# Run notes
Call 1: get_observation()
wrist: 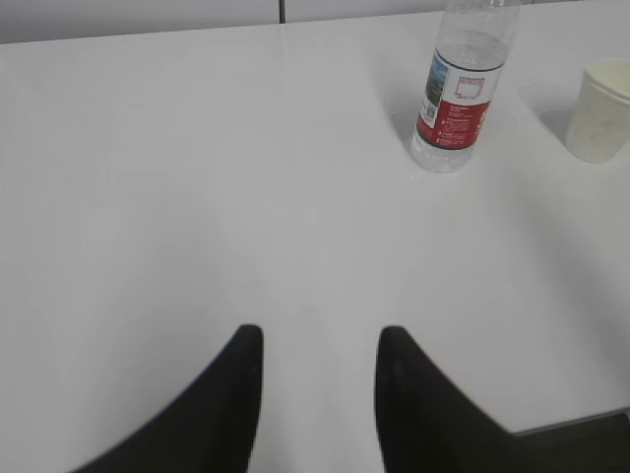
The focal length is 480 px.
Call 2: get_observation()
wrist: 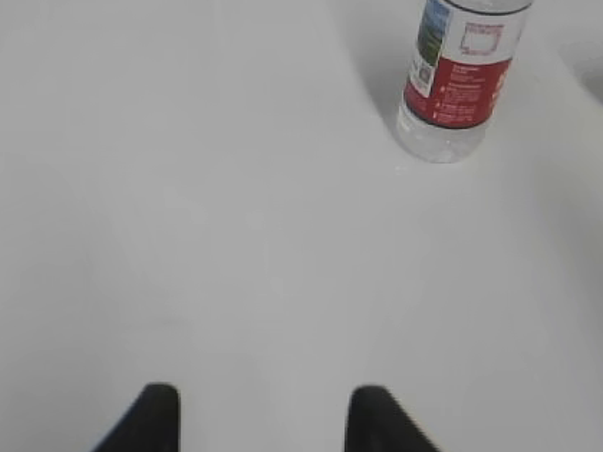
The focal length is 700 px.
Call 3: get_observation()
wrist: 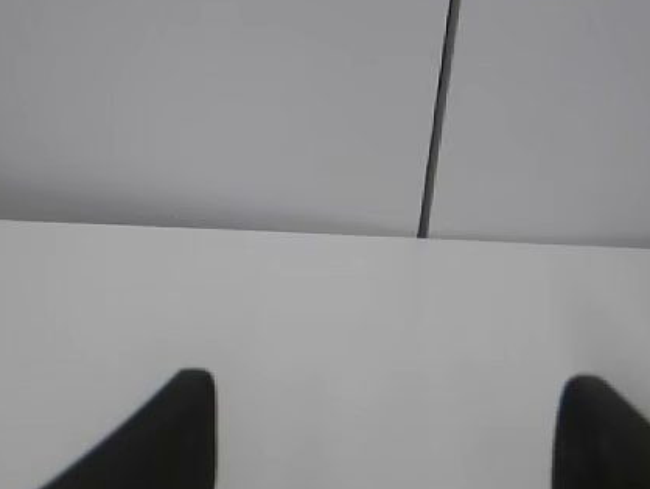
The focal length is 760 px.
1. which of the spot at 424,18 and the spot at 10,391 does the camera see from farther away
The spot at 424,18 is the more distant one.
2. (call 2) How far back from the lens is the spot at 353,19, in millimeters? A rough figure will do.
Approximately 608mm.
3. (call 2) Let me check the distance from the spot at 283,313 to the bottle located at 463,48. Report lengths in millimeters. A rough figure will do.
Roughly 188mm.
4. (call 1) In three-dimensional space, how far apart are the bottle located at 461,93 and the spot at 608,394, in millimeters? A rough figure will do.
Just about 255mm.
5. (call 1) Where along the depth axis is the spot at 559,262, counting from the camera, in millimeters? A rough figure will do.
Estimated at 415mm.
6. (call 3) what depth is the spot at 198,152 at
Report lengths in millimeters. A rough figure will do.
623mm.
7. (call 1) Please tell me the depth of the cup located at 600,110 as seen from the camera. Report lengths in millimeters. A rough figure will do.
It's roughly 463mm from the lens.
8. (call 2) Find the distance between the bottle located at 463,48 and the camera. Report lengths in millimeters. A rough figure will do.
About 425mm.
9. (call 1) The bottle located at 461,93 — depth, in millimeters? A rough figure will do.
415mm from the camera.
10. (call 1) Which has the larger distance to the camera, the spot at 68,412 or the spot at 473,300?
It would be the spot at 473,300.
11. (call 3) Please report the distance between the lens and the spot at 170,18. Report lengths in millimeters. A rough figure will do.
Depth: 563mm.
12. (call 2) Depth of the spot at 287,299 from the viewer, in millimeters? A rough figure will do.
Depth: 411mm.
